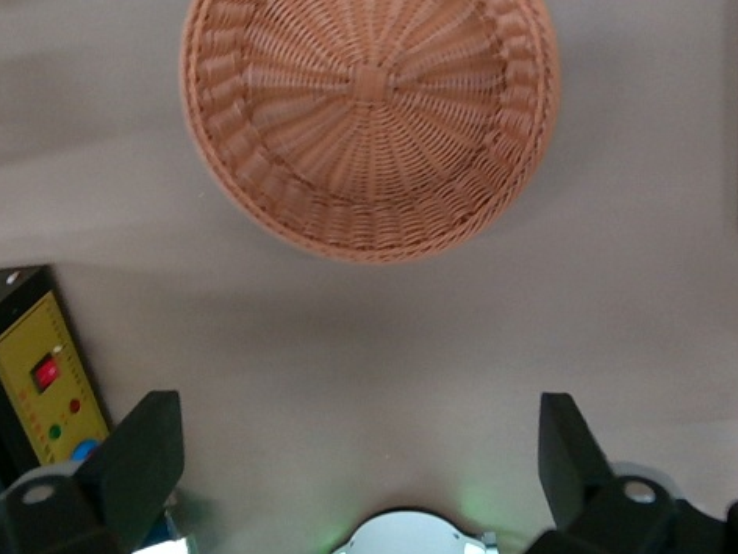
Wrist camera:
forward gripper travel left to the basket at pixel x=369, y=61 = 36 cm
